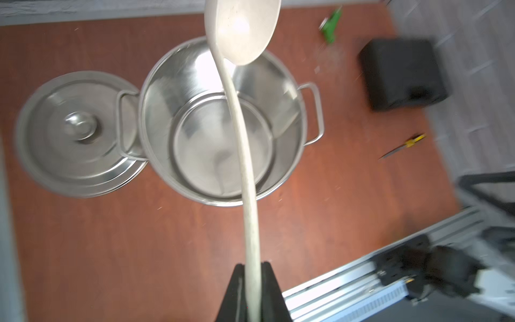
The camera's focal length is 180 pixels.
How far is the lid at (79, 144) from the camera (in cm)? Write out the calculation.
Actual size ≈ 25.6 cm
Opposite edges: (71, 73), (86, 197)
Size in pixels = √((86 - 71)² + (197 - 73)²) = 125 px
Distance from the camera = focal length × actual size / size in pixels = 180 × 25.6 / 125 = 36.9 cm
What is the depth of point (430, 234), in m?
0.527
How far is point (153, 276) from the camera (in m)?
0.385
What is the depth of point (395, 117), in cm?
55.6
